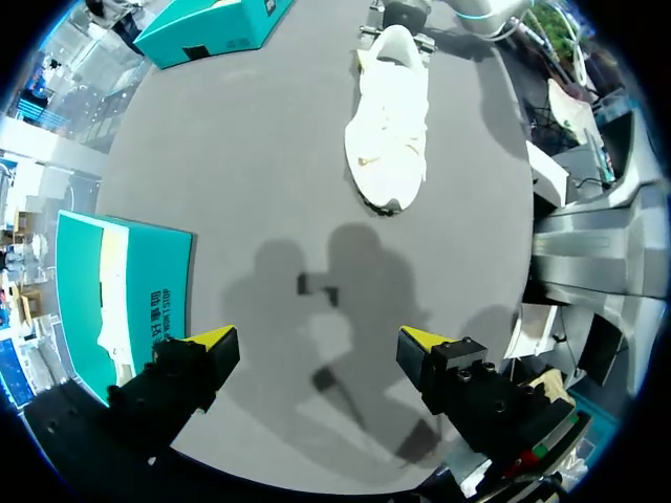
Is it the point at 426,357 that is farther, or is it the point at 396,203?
the point at 396,203

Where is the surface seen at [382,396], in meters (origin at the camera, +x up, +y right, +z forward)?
(-0.249, 0.091, 0.312)

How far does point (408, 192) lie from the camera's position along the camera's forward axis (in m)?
0.252

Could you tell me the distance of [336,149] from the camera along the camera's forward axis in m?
0.304

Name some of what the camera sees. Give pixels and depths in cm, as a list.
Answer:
- shoe (390,126): 22.8 cm

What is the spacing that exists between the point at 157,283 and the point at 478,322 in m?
0.503

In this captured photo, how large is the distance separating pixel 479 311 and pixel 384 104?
35.4 centimetres

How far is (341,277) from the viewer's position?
308 mm

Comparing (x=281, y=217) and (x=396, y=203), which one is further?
(x=281, y=217)

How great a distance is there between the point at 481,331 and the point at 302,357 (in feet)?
1.031

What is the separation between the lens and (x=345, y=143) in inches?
11.90

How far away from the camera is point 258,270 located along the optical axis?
308 mm

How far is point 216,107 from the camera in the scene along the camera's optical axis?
301mm

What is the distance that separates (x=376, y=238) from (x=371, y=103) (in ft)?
0.612

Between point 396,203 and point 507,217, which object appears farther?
point 507,217

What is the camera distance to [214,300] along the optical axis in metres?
0.309

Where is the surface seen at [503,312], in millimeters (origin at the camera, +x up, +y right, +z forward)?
(-116, 328, 308)

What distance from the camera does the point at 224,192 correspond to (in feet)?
1.001
